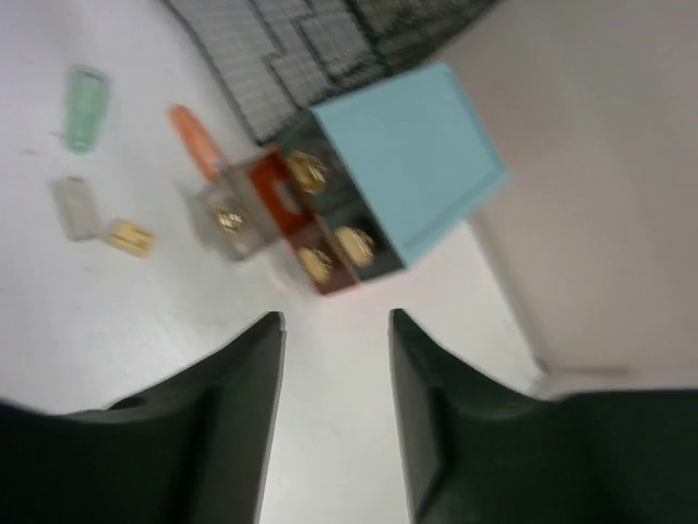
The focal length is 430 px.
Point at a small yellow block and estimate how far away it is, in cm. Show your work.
Position in the image: (127, 237)
Edges: (111, 230), (150, 246)
Size in the image = √((150 − 111)² + (246 − 230)²) = 42 px
Actual size ≈ 3.6 cm
Distance = focal length × actual size / size in the image = 430 × 3.6 / 42 = 36.9 cm
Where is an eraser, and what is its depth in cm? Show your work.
Position in the image: (73, 191)
Edges: (69, 177), (87, 239)
Size in the image = √((87 − 69)² + (239 − 177)²) = 65 px
Actual size ≈ 5.8 cm
Distance = focal length × actual size / size in the image = 430 × 5.8 / 65 = 38.4 cm
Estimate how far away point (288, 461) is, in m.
0.42
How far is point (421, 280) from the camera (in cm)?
59.7
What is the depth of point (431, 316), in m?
0.59
